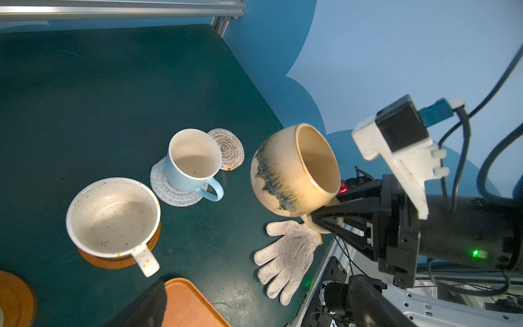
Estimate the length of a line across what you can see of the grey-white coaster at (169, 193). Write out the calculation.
Actual span ≈ 9.6 cm
Edge pixels: (152, 166), (188, 205)
Span in the image = √((188 - 152)² + (205 - 166)²) = 53 px
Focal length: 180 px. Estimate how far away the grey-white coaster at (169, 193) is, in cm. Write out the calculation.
Depth = focal length × actual span / span in the image = 180 × 9.6 / 53 = 32.6 cm
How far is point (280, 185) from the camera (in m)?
0.191
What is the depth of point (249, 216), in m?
0.427
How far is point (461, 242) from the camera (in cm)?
14.8
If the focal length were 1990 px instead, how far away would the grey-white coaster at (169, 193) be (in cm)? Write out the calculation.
Depth = focal length × actual span / span in the image = 1990 × 9.6 / 53 = 360.5 cm
